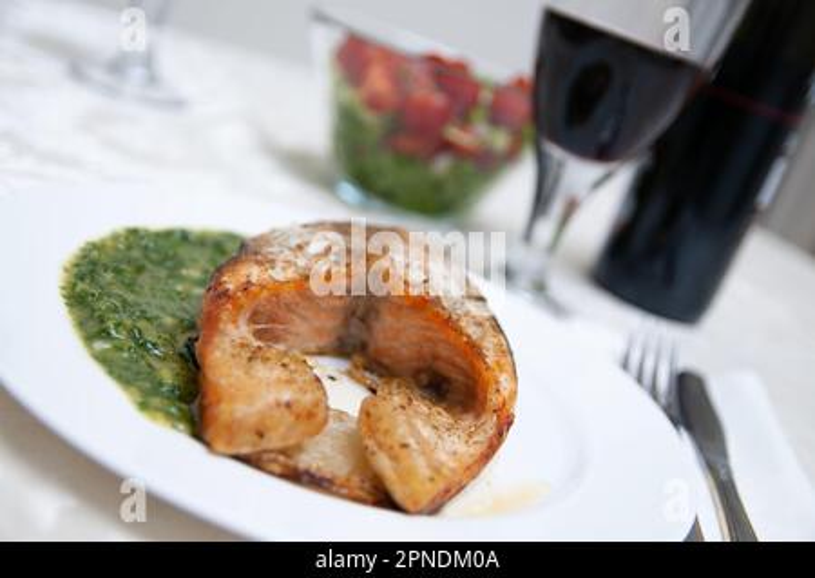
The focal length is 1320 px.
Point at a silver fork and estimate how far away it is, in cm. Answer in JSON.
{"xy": [658, 379], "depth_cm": 57.6}
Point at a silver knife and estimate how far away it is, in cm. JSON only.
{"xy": [714, 455], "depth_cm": 50.6}
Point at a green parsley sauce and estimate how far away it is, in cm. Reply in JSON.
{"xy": [145, 312], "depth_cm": 45.9}
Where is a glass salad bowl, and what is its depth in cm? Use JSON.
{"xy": [413, 116], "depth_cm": 70.7}
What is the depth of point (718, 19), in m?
0.60
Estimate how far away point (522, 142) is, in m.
0.75
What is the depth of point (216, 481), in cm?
38.1
